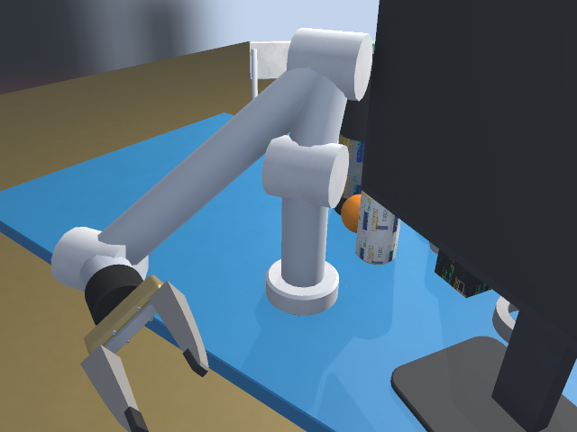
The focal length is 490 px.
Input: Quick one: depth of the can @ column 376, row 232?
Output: Around 30.0 inches
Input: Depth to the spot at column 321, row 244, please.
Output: Around 26.0 inches
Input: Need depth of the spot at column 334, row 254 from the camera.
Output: Around 32.3 inches
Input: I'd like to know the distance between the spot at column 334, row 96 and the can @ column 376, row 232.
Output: Around 9.8 inches
